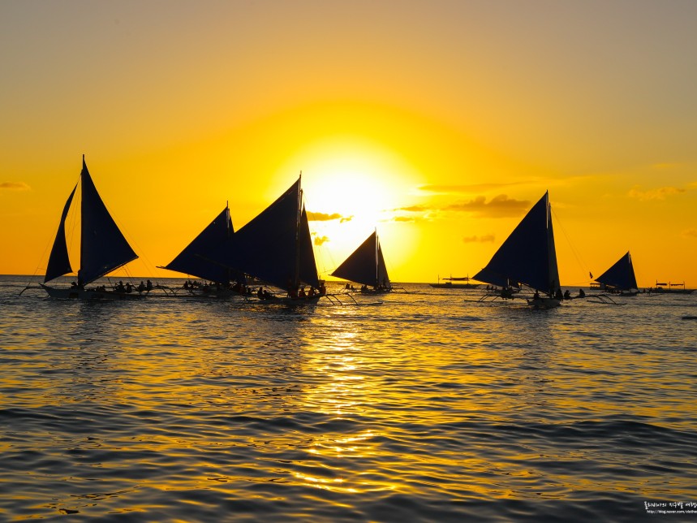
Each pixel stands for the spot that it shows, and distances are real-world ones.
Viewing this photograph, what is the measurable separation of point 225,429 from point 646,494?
8058mm

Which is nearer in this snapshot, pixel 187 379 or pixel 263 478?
pixel 263 478

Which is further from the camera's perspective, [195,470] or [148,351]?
[148,351]

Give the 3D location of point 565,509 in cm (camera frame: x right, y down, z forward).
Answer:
(308, 351, 1031)

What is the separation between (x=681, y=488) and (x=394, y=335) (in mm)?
33355

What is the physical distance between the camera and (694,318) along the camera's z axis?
7239 cm

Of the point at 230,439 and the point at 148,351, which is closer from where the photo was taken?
the point at 230,439

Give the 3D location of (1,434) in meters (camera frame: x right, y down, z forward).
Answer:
(-6.64, 3.30, 13.77)

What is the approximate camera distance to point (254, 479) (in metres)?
11.3

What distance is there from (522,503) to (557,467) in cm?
246

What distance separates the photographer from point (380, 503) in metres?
10.2

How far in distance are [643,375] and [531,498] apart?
685 inches

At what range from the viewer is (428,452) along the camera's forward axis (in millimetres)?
13372

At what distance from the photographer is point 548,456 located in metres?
13.4

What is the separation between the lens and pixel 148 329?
43691 millimetres

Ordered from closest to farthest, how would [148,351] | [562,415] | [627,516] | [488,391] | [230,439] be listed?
1. [627,516]
2. [230,439]
3. [562,415]
4. [488,391]
5. [148,351]

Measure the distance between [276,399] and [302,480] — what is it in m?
7.72

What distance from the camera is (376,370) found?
26078 millimetres

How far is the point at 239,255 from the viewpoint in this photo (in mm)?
68310

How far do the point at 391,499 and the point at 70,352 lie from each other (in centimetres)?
2191

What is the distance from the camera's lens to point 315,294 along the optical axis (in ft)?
237

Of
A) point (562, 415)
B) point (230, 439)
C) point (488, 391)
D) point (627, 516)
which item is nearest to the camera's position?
point (627, 516)

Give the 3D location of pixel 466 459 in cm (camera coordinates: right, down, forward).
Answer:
(210, 353, 1296)
